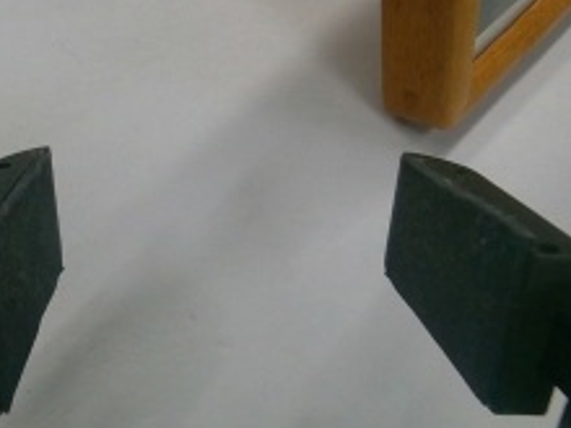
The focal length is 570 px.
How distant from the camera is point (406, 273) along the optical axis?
4.11 inches

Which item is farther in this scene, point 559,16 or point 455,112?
point 559,16

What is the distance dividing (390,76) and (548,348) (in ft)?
0.330

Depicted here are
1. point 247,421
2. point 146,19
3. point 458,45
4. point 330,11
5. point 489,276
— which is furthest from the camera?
point 330,11

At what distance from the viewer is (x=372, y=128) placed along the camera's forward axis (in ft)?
0.578

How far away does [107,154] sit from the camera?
149 mm

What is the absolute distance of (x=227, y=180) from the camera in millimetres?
154

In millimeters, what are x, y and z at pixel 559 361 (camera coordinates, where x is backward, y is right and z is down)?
(-81, 35, 19)

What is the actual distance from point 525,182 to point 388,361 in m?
0.074

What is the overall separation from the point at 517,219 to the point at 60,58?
135 mm

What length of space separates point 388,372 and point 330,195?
0.159 ft

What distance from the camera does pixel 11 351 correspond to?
2.98 inches

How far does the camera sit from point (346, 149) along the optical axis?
17.0cm

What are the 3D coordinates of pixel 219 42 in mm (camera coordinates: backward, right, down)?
(-180, -22, -55)

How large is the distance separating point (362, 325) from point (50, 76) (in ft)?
0.366

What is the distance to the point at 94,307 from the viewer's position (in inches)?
5.02

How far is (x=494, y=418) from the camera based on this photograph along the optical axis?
0.139m

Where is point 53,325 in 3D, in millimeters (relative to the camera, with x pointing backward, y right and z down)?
(-123, -53, 26)

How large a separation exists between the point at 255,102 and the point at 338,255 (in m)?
0.054

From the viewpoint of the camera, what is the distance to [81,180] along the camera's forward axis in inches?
5.63

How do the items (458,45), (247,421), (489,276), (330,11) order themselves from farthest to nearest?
(330,11)
(458,45)
(247,421)
(489,276)

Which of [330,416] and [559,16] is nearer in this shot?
[330,416]

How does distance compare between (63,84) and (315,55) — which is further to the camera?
(315,55)
